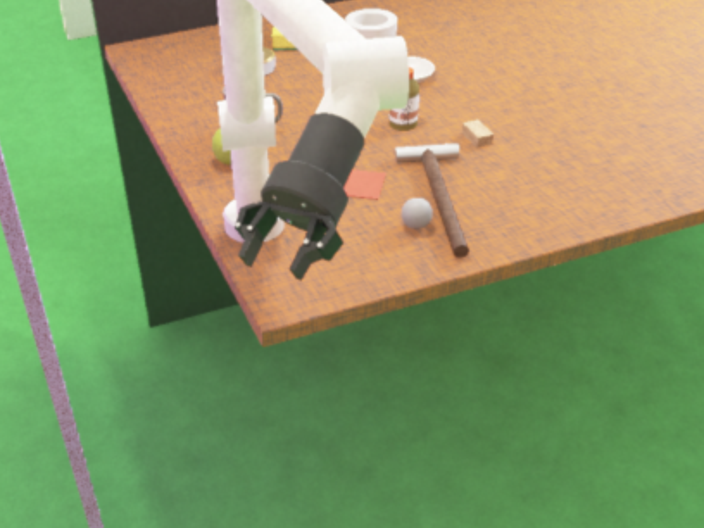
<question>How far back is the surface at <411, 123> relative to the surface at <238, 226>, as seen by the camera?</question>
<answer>2.7 ft</answer>
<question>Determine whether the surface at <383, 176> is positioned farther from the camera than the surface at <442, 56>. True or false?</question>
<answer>false</answer>
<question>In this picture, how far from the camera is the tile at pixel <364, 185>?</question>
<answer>5.1 ft</answer>
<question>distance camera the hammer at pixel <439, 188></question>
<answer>5.0 ft</answer>
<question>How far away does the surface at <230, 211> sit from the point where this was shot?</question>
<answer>4.7 ft</answer>
